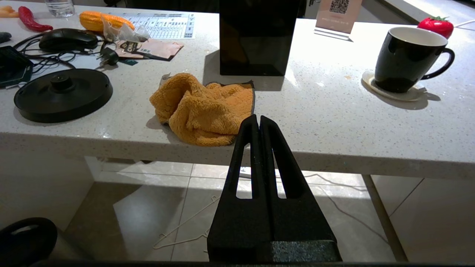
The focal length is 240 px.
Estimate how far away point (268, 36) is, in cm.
42.8
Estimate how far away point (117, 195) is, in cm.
132.3
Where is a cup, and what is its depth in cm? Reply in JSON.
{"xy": [406, 59], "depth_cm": 40.5}
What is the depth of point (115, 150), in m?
0.33
